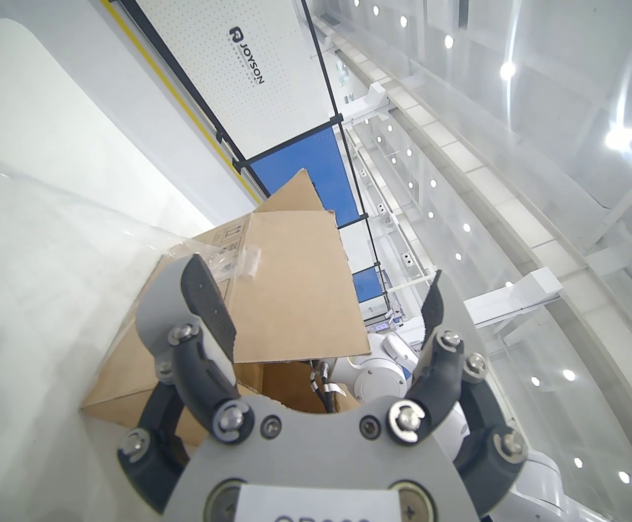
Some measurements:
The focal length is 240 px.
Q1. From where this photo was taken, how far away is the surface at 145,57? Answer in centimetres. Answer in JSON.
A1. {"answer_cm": 145.8}

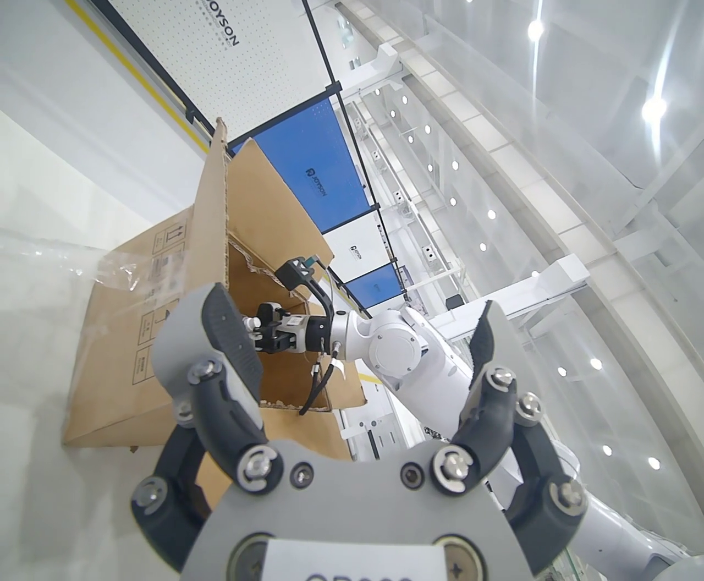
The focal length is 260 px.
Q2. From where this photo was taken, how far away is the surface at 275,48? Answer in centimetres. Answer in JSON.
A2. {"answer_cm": 168.3}

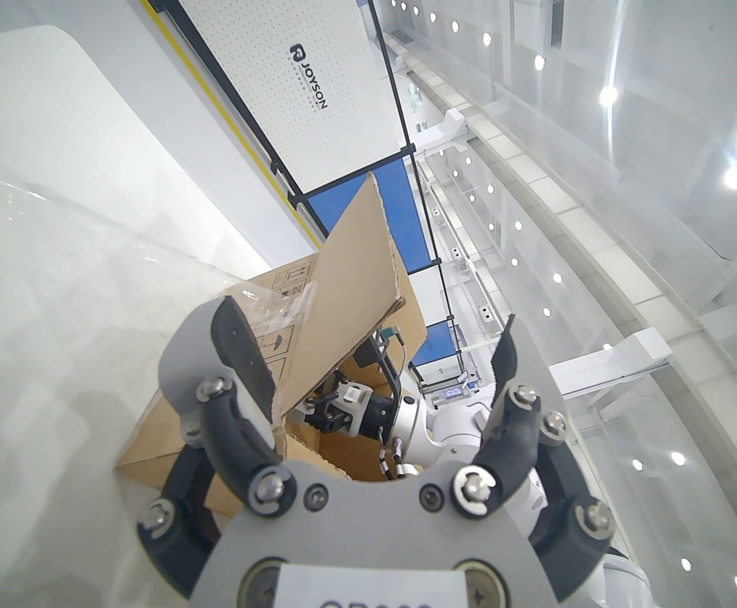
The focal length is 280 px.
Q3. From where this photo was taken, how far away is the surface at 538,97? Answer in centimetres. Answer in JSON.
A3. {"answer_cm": 616.0}

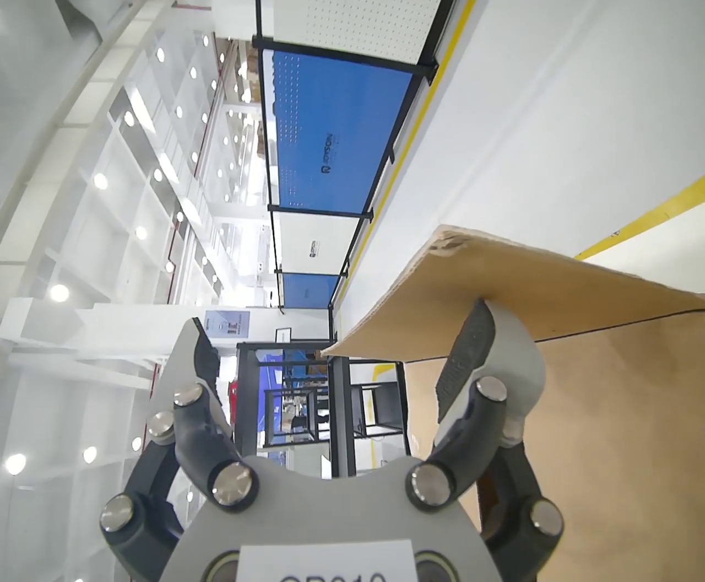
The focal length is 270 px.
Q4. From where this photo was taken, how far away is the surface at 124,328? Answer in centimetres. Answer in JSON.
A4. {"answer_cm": 348.9}

